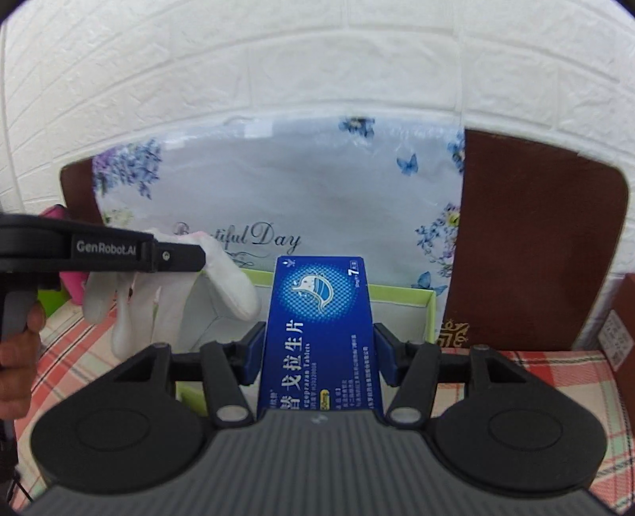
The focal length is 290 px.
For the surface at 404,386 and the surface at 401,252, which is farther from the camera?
the surface at 401,252

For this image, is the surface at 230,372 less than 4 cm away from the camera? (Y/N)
N

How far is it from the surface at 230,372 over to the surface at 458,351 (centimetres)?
31.0 cm

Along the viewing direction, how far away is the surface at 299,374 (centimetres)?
11.5 cm

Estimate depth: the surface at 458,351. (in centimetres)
30.6 cm

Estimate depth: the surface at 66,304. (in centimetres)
42.7 cm

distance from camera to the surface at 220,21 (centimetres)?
22.0 cm

